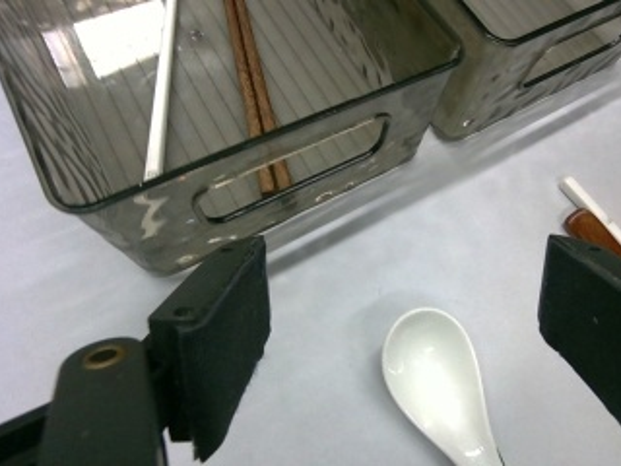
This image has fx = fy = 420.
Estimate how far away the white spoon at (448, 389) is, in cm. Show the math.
Physical size ≈ 3.9 cm
Endpoints: (397, 402), (482, 381)
Apparent size = √((482 − 397)² + (402 − 381)²) = 88 px
Depth = focal length × physical size ÷ apparent size = 420 × 3.9 ÷ 88 = 18.6 cm
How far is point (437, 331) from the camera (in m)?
0.187
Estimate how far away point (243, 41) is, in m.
0.243
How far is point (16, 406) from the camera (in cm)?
16.8
